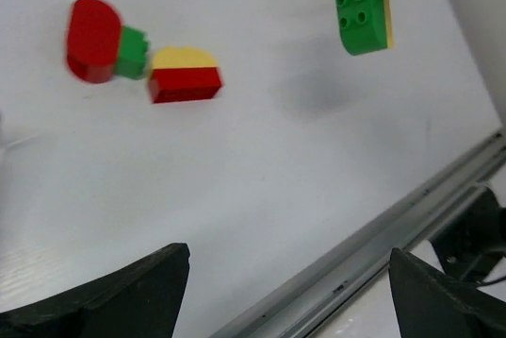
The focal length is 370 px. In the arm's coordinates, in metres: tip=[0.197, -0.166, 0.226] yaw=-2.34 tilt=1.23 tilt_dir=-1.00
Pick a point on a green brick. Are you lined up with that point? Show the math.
Green brick: at (361, 2)
Spot straight below the gripper: (159, 286)
Gap right in the picture ≈ 0.084 m
Gap up in the picture ≈ 0.207 m
Picture right, in the arm's axes = (cos(yaw), sin(yaw)) = (cos(-2.34), sin(-2.34)) = (-0.696, -0.718)
Picture up, in the arm's axes = (-sin(yaw), cos(yaw)) = (0.718, -0.696)
Move = gap right × picture right + gap up × picture up = 0.084 × (-0.696, -0.718) + 0.207 × (0.718, -0.696) = (0.090, -0.204) m
New position = tip + move = (0.197, -0.166) + (0.090, -0.204) = (0.287, -0.370) m
Length of the move = √(0.090² + (-0.204)²) = 0.223 m
Lined up (within 0.02 m)? 0.223 ≥ 0.02, so no
